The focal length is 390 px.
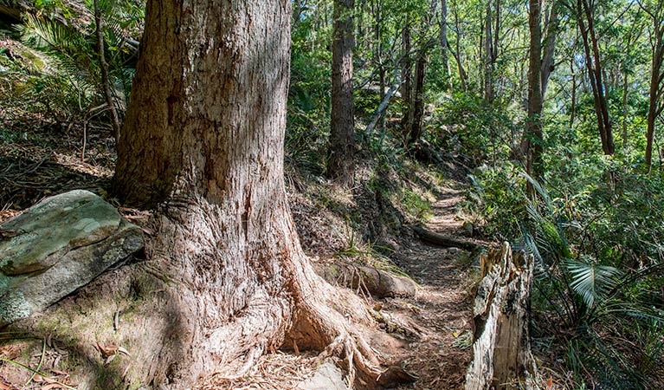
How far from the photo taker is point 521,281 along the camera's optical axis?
8.45 feet

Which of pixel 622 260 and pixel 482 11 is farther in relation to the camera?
pixel 482 11

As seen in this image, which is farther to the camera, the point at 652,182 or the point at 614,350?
the point at 652,182

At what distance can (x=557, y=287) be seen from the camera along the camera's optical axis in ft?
10.8

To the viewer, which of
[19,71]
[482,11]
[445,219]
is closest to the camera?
[19,71]

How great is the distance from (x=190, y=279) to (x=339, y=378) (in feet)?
3.65

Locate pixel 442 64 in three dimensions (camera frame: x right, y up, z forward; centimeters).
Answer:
(347, 407, 1204)

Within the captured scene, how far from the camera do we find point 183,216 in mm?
2215

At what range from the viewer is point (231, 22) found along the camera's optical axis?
2.16 m

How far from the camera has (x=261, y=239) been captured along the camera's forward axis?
2.49 m

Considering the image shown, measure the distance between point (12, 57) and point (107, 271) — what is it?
364 centimetres

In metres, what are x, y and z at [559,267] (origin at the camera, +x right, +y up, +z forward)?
(2.02, -0.64, 3.41)

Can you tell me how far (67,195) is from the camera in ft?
6.83

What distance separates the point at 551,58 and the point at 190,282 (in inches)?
610

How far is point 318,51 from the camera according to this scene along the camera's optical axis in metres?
9.37

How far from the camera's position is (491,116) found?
308 inches

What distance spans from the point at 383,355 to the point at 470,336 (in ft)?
2.33

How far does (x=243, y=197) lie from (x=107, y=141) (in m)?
2.12

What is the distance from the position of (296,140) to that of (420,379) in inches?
177

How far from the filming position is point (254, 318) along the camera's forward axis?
97.3 inches

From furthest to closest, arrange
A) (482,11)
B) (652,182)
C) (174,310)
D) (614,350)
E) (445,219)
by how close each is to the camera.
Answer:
(482,11) > (445,219) > (652,182) > (614,350) > (174,310)

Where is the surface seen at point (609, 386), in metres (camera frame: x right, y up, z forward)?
(1.90, -1.32, 2.64)

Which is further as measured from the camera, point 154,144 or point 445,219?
point 445,219
